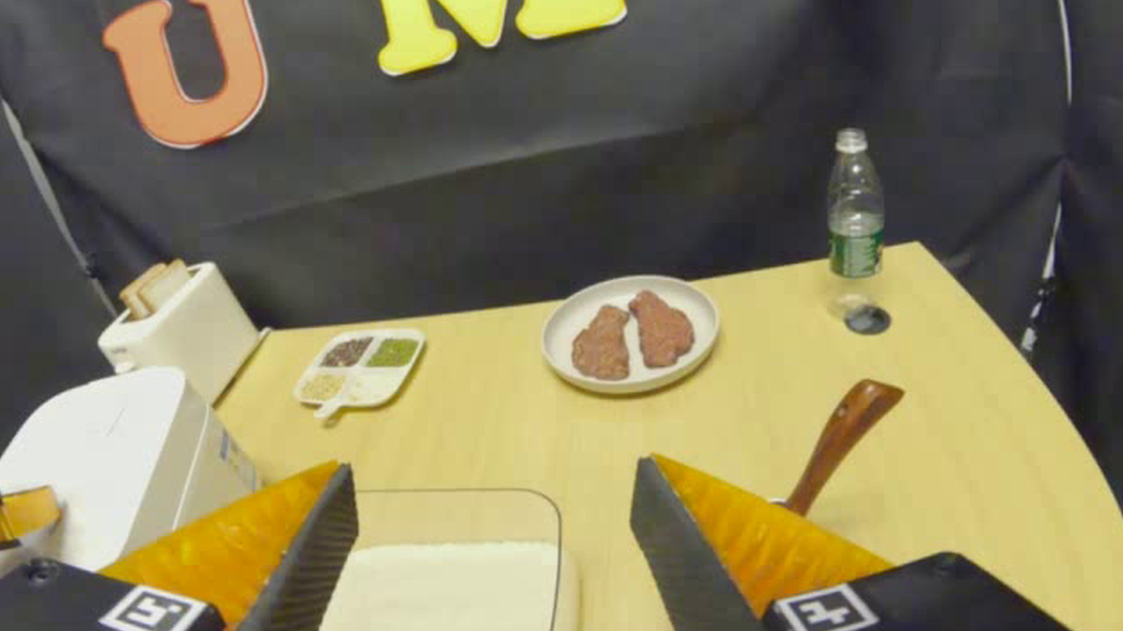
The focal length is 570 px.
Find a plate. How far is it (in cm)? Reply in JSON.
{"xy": [647, 376], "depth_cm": 54.1}
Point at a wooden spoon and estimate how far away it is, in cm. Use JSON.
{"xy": [868, 400], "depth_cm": 22.2}
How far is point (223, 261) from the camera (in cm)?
92.3
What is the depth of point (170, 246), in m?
0.913
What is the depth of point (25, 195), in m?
0.731
